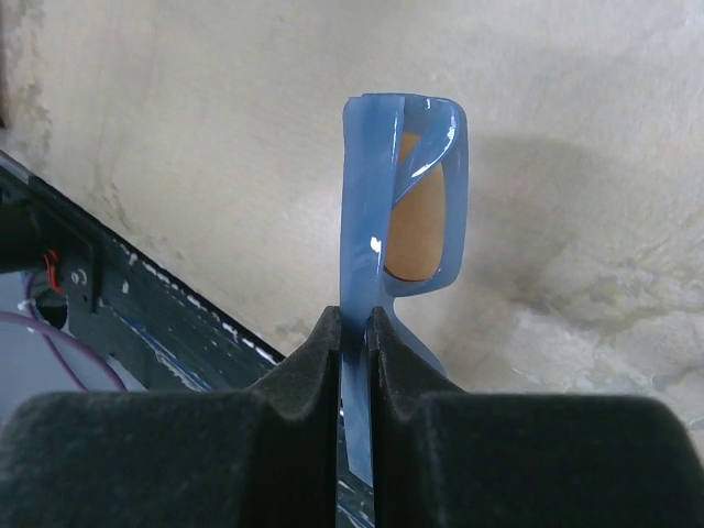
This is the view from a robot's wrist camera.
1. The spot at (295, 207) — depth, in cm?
The depth is 24.3 cm.
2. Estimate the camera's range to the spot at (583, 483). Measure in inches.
Its depth is about 1.2 in.
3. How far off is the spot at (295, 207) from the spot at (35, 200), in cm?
About 30.3 cm apart.
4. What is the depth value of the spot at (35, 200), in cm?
39.2 cm.
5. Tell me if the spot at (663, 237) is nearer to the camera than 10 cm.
No
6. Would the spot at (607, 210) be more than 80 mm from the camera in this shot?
Yes
